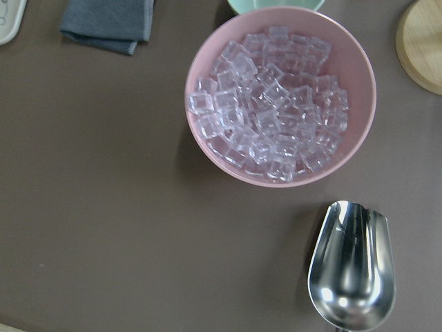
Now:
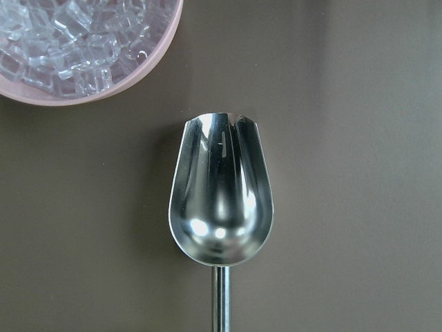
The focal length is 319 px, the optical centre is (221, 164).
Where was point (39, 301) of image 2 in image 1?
[171, 330]
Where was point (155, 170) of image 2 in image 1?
[290, 237]
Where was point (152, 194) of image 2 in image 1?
[284, 257]
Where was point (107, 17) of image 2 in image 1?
[292, 123]
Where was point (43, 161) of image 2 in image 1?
[201, 213]
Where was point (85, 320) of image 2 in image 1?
out of view
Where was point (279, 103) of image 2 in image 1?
[399, 203]
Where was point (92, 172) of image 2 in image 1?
[238, 229]
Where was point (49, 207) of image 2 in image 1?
[198, 251]
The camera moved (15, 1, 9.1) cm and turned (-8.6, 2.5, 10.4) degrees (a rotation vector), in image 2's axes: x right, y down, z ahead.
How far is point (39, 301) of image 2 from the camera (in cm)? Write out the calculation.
In image 1: (171, 330)
Lens distortion: small
With the camera's turn undone = (171, 330) rotated by (8.6, -2.5, -10.4) degrees = (185, 281)
Parallax in x = 185 - 39 = 146 px
Pixels from centre = 185 - 221 = -36 px
Depth = (focal length · move right - pixels from centre · move ahead) / parallax = (319 · 15 - (-36) · 9.1) / 146 = (4785 - (-327.6)) / 146 = 5112.6 / 146 = 35.0 cm
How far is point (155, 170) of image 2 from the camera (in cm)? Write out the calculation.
In image 1: (290, 237)
Lens distortion: small
With the camera's turn undone = (290, 237) rotated by (8.6, -2.5, -10.4) degrees = (282, 176)
Parallax in x = 282 - 155 = 127 px
Pixels from centre = 282 - 221 = 61 px
Depth = (focal length · move right - pixels from centre · move ahead) / parallax = (319 · 15 - 61 · 9.1) / 127 = (4785 - 555.1) / 127 = 4229.9 / 127 = 33.3 cm
